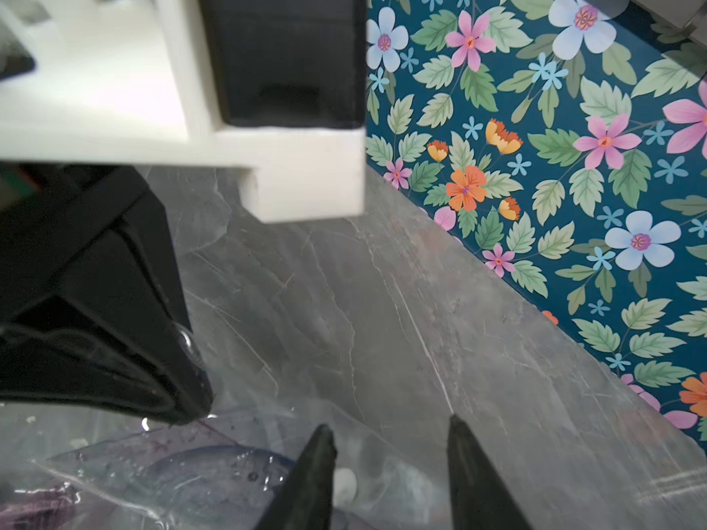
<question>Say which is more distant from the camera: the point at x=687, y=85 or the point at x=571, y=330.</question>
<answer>the point at x=571, y=330</answer>
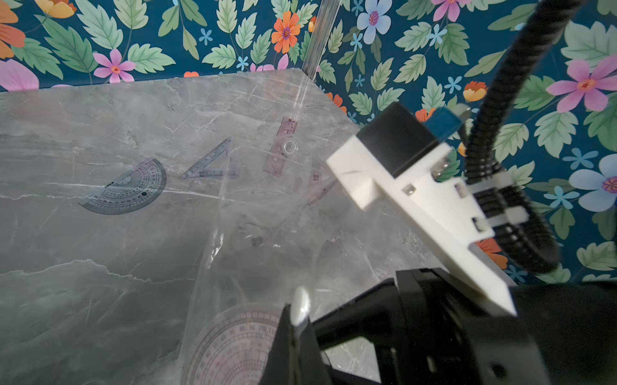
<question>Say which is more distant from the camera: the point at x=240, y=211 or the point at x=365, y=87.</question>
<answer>the point at x=365, y=87</answer>
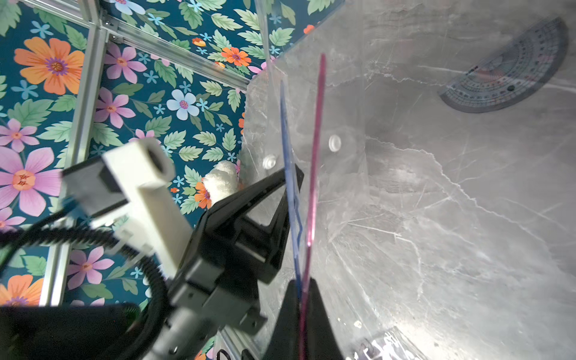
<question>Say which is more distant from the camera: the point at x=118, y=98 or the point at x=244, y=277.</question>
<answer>the point at x=118, y=98</answer>
